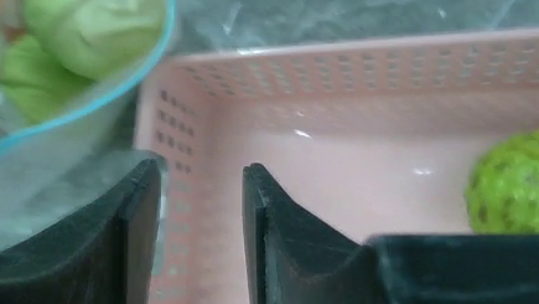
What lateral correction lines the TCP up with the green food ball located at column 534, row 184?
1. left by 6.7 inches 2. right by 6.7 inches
2
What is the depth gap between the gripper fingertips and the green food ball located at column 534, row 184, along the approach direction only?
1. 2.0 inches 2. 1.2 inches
1
